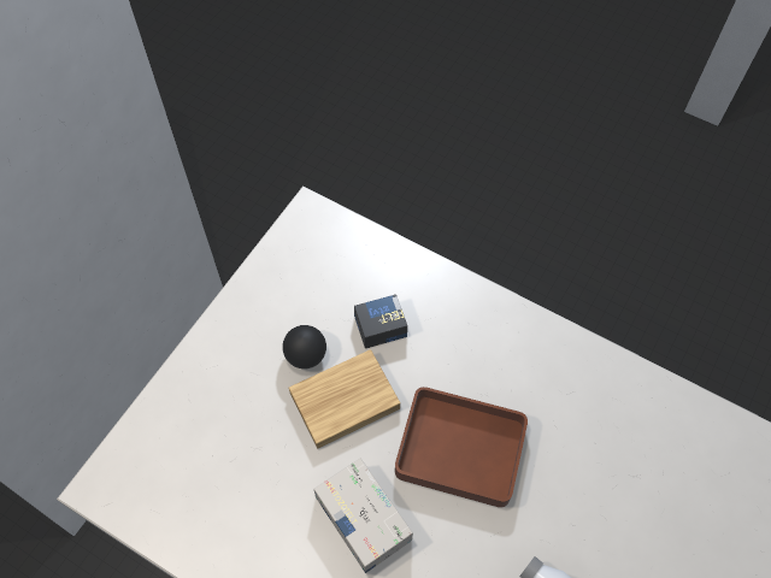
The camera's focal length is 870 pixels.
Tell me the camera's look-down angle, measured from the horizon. 61°
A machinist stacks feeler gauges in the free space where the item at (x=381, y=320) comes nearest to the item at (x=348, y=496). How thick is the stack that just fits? 16.5 cm
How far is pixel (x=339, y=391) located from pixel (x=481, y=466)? 20.5 cm
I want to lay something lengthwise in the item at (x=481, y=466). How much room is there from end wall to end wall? 14.1 cm
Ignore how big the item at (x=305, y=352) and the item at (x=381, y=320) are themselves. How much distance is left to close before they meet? 5.0 cm
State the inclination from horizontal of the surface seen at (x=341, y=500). 0°
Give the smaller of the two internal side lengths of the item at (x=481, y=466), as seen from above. 11.2 cm
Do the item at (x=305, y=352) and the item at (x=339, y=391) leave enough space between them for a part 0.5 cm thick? Yep
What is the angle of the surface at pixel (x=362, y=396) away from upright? 90°
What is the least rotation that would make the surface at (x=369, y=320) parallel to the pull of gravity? 90°
